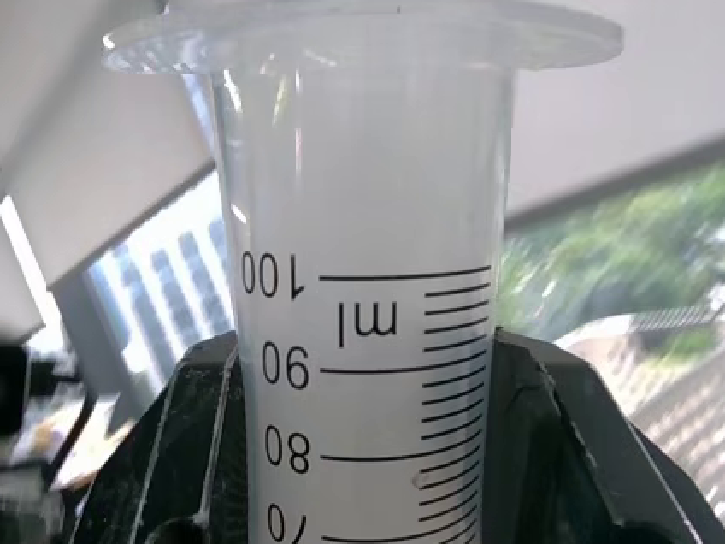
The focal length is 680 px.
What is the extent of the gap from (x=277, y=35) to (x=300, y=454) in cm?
4.8

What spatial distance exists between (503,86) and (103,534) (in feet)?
0.21

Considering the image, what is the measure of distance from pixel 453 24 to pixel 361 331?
0.04 m

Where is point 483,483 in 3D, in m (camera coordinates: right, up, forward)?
(0.016, -0.028, 0.090)

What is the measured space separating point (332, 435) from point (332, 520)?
1.2 centimetres

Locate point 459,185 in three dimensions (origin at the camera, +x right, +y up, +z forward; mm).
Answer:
(11, 10, 79)

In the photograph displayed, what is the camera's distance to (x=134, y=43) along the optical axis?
0.258ft

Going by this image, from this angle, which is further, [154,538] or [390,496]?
[390,496]

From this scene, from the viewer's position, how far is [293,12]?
0.07 meters

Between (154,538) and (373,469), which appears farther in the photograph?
(373,469)

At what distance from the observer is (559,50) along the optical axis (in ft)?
0.29

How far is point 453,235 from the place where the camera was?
0.258 ft

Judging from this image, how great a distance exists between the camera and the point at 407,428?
7.9cm

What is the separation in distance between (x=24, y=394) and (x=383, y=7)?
0.717 ft

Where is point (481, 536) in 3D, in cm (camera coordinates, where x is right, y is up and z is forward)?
(1.6, -3.6, 9.2)

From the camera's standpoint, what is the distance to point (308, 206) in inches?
3.00

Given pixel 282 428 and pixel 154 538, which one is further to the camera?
pixel 282 428

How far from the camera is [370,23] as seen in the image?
74 mm

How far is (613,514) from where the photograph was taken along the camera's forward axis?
61 millimetres

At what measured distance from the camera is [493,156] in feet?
0.27

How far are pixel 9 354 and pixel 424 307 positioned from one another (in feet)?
0.68
